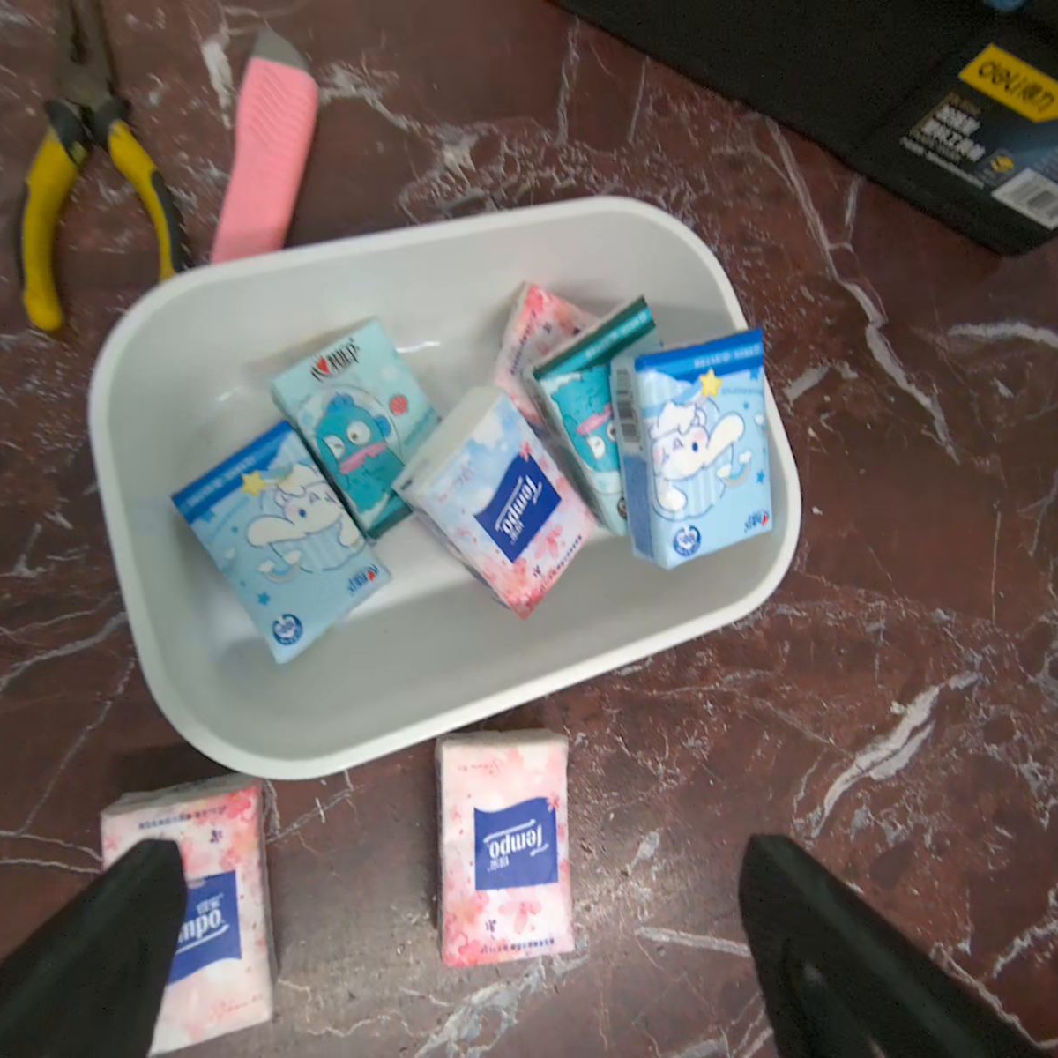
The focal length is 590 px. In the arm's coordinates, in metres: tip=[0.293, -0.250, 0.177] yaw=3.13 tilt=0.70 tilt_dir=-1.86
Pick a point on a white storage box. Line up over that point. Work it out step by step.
White storage box: pixel (393, 676)
Going straight down, the gripper lands at: (392, 760)
Gap right in the picture ≈ 0.006 m
Gap up in the picture ≈ 0.023 m
Picture right, in the arm's axes = (cos(yaw), sin(yaw)) = (cos(3.13), sin(3.13)) = (-1.000, 0.012)
Picture up, in the arm's axes = (-sin(yaw), cos(yaw)) = (-0.012, -1.000)
Move = gap right × picture right + gap up × picture up = 0.006 × (-1.000, 0.012) + 0.023 × (-0.012, -1.000) = (-0.006, -0.023) m
Target = tip + move = (0.293, -0.250) + (-0.006, -0.023) = (0.287, -0.273) m
Distance to move = √((-0.006)² + (-0.023)²) = 0.024 m
Lined up to begin with (within 0.02 m)? 0.024 ≥ 0.02, so no
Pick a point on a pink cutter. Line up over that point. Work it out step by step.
Pink cutter: pixel (265, 156)
Going straight down, the gripper lands at: (392, 760)
Gap right in the picture ≈ -0.057 m
Gap up in the picture ≈ 0.239 m
Picture right, in the arm's axes = (cos(yaw), sin(yaw)) = (cos(3.13), sin(3.13)) = (-1.000, 0.012)
Picture up, in the arm's axes = (-sin(yaw), cos(yaw)) = (-0.012, -1.000)
Move = gap right × picture right + gap up × picture up = -0.057 × (-1.000, 0.012) + 0.239 × (-0.012, -1.000) = (0.054, -0.240) m
Target = tip + move = (0.293, -0.250) + (0.054, -0.240) = (0.347, -0.490) m
Distance to move = √(0.054² + (-0.240)²) = 0.246 m
Lined up to begin with (within 0.02 m)? 0.246 ≥ 0.02, so no
